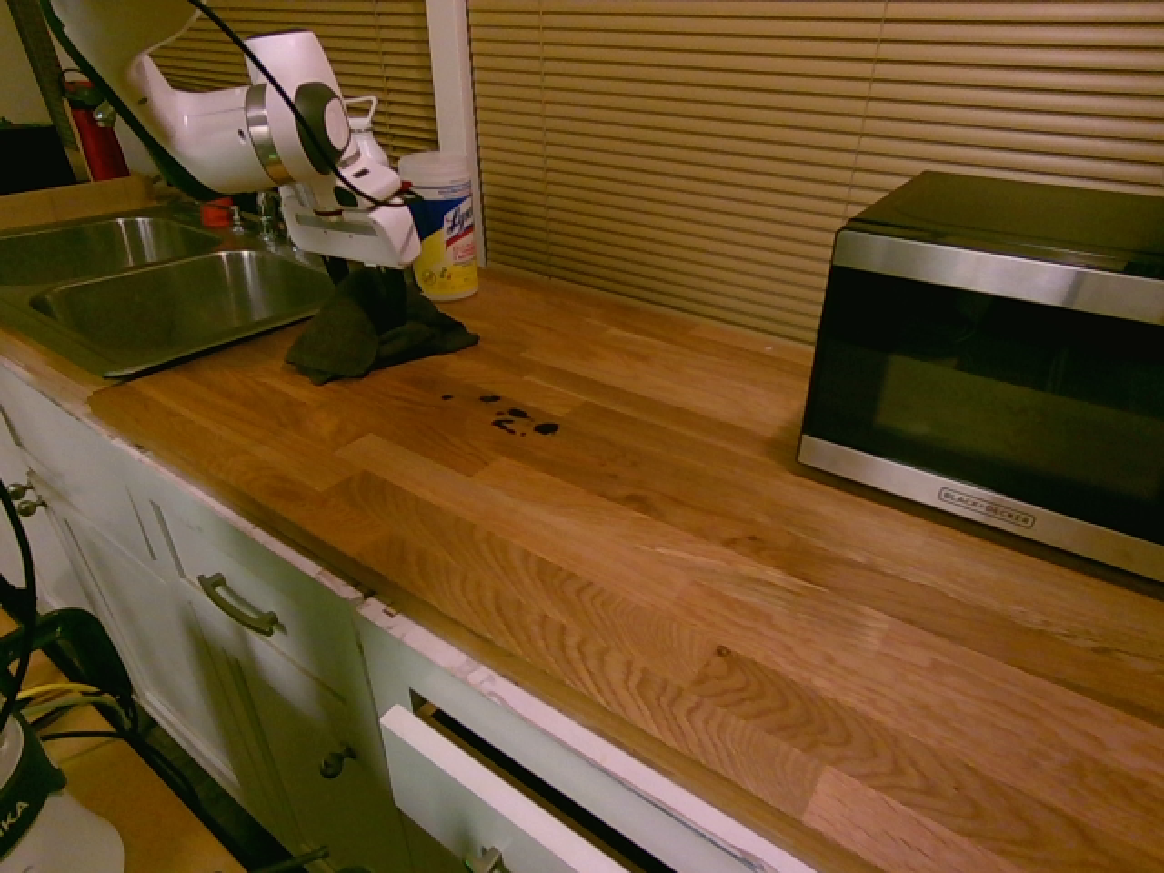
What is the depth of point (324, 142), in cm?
70.1
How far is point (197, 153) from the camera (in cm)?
68.4
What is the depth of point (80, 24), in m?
0.514
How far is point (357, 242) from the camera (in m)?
0.860
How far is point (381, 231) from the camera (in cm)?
81.4
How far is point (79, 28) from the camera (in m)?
0.519
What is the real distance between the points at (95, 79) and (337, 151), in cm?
20.4
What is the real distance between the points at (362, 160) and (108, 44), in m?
0.314
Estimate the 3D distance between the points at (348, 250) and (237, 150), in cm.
20.3
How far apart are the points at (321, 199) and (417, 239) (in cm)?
11.2
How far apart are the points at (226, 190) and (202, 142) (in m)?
0.050
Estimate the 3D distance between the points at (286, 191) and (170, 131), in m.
0.239
